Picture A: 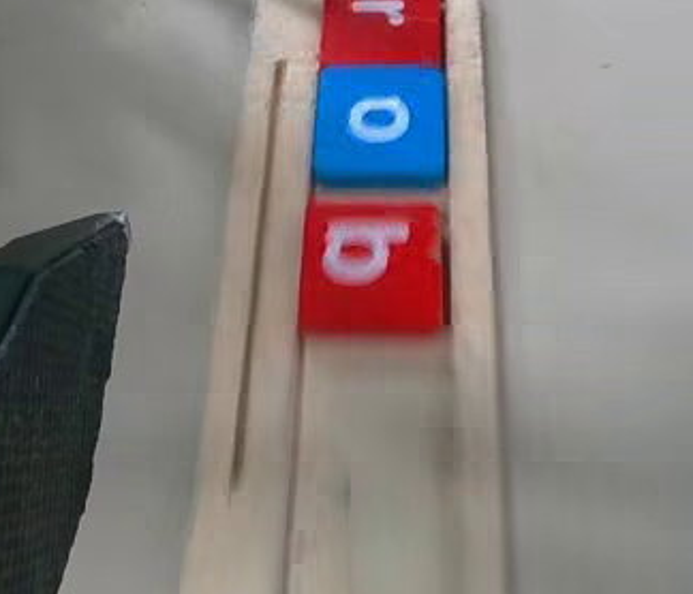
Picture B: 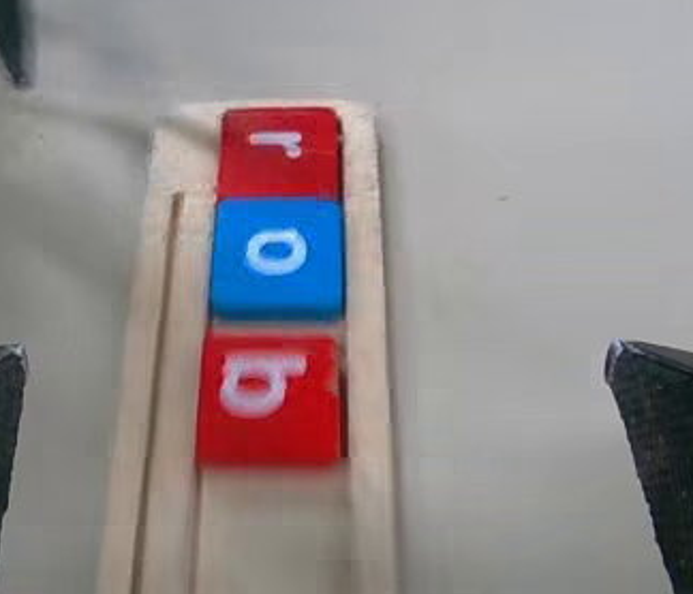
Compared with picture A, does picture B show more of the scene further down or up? up
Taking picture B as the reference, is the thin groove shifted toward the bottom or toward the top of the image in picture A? toward the top
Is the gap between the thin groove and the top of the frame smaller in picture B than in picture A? no
